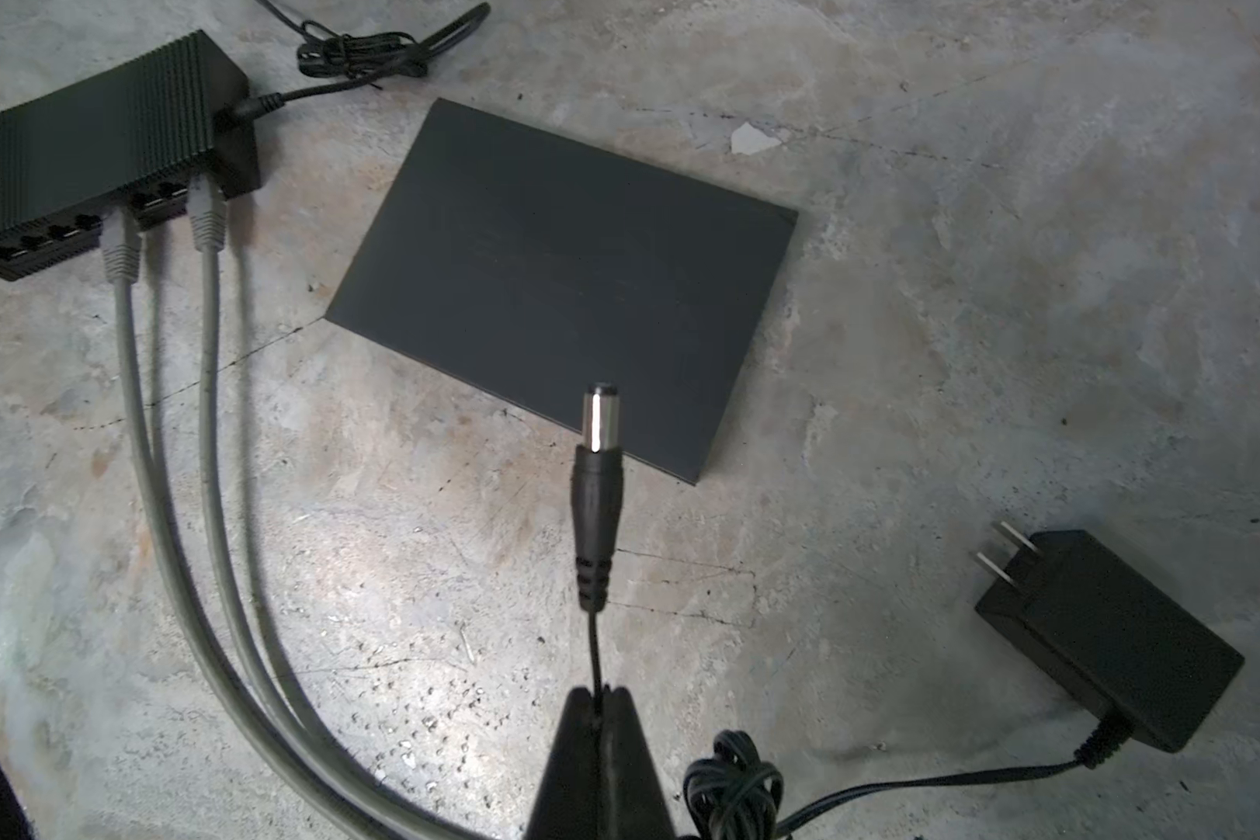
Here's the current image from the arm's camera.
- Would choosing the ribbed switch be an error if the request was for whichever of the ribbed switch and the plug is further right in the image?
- yes
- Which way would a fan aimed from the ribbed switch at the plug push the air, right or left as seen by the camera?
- right
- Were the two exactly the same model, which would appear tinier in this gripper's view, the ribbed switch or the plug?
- the ribbed switch
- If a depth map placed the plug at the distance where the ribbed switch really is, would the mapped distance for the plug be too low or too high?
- too high
